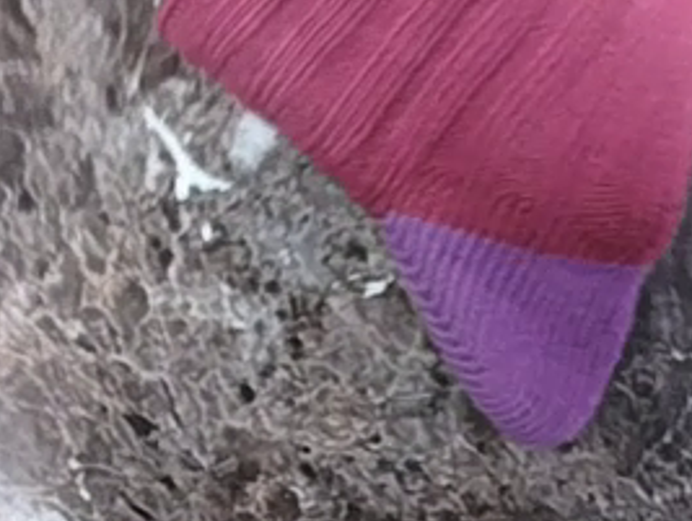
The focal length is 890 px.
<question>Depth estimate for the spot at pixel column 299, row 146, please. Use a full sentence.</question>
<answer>From the lens, the spot at pixel column 299, row 146 is about 5.2 in away.</answer>
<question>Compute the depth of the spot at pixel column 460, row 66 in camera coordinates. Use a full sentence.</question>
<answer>The depth of the spot at pixel column 460, row 66 is 5.2 in.</answer>
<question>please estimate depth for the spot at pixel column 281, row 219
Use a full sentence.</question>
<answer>From the viewpoint of this photo, the spot at pixel column 281, row 219 is 5.6 in away.</answer>
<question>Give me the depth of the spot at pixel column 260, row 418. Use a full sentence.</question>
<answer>The camera is separated from the spot at pixel column 260, row 418 by 5.4 in.</answer>
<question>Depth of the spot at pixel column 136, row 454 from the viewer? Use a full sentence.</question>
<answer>The image puts the spot at pixel column 136, row 454 at a depth of 5.2 in.</answer>
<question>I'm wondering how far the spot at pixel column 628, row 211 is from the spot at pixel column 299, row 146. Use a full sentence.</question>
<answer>Taking depth into account, the spot at pixel column 299, row 146 and the spot at pixel column 628, row 211 are 2.1 in apart.</answer>
